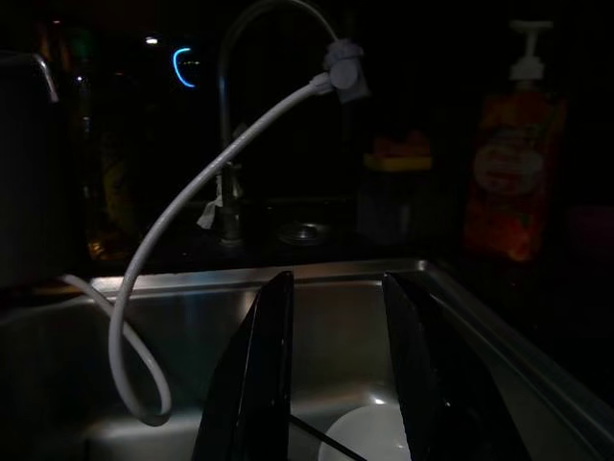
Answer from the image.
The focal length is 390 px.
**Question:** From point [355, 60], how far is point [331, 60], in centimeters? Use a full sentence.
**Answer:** The distance of point [355, 60] from point [331, 60] is about 2.4 cm.

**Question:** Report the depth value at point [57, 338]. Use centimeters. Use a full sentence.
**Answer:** The distance from the camera to point [57, 338] is 43.6 cm.

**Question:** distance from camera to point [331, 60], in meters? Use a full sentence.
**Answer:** The camera is separated from point [331, 60] by 0.386 m.

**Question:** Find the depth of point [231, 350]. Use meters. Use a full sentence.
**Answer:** Along the camera's viewing axis, point [231, 350] is 0.077 m out.

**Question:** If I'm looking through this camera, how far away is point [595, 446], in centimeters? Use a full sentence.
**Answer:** Point [595, 446] has a depth from the camera of 25.9 cm.

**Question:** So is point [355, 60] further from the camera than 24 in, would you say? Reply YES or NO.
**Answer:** NO

